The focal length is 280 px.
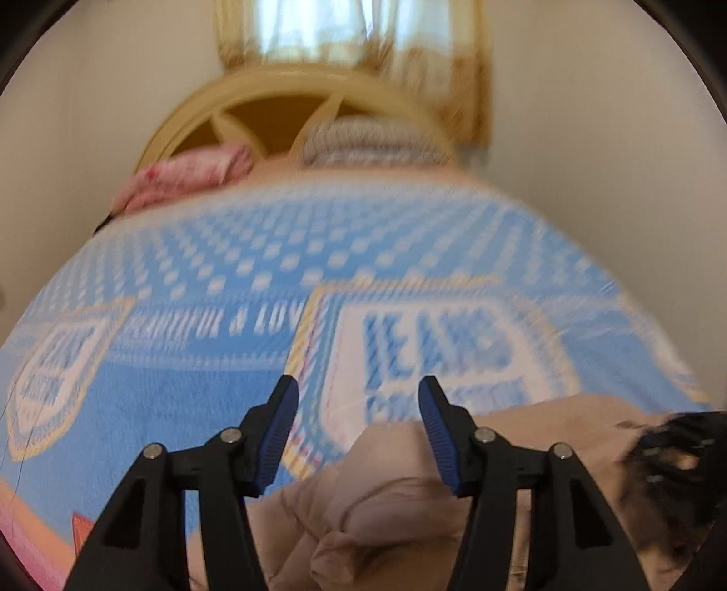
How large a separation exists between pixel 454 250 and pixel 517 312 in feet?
0.586

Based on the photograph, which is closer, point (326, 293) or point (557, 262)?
point (326, 293)

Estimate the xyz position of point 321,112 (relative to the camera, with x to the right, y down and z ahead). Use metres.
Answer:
(-0.168, -0.963, 1.104)

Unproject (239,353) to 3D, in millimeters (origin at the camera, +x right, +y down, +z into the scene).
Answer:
(-127, 48, 283)

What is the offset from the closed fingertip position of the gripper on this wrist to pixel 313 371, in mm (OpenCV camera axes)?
(-41, 26, 137)

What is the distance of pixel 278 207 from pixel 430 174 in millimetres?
617

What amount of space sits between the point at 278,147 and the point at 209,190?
554 mm

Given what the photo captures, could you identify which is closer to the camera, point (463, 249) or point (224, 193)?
point (463, 249)

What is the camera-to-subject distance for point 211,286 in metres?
0.381

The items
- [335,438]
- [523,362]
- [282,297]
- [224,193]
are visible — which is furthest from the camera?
[224,193]

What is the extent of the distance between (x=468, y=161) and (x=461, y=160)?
46 mm

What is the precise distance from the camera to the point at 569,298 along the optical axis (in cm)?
36.3

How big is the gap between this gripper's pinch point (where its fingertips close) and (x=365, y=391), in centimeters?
12.8

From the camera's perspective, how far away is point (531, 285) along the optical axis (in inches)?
15.32

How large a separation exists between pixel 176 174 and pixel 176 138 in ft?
2.010

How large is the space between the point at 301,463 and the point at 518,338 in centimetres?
27.7

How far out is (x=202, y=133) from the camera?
1.061 metres

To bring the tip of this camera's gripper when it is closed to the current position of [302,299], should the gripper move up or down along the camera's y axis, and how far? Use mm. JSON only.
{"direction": "up", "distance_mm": 48}

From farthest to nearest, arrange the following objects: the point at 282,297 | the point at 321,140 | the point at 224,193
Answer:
the point at 321,140 → the point at 224,193 → the point at 282,297

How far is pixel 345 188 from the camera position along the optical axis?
2.454 feet

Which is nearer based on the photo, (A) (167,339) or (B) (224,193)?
(A) (167,339)

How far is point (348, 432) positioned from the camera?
0.220 meters

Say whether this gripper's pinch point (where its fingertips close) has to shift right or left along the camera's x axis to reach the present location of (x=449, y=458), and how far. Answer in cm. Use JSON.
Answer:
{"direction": "right", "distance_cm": 2.8}

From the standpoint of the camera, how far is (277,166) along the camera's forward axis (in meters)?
1.077

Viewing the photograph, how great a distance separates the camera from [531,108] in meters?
1.115

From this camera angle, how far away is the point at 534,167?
1367 millimetres

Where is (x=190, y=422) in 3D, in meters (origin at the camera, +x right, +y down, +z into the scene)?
(-0.156, 0.106, 0.214)
